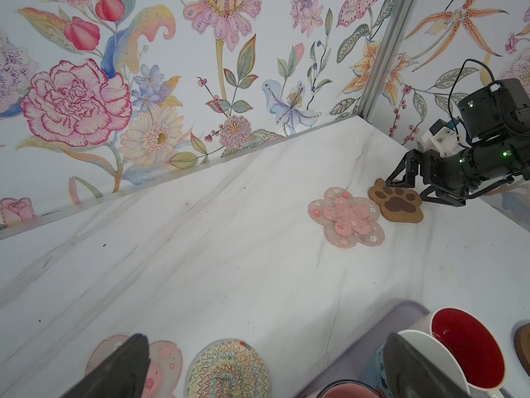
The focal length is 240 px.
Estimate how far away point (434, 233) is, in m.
0.49
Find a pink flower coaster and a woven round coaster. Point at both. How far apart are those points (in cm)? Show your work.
Pink flower coaster: pixel (347, 213), depth ≈ 50.8 cm
Woven round coaster: pixel (227, 383), depth ≈ 31.0 cm
Difference in the image plane ≈ 29.6 cm
Depth difference = 50.8 − 31.0 = 19.8 cm
Total distance = √(difference in the image plane² + depth difference²) = √(29.6² + 19.8²) = 35.6 cm
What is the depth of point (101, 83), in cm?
40.5
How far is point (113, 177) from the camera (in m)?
0.51
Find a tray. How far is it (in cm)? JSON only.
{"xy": [410, 311], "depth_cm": 38.2}
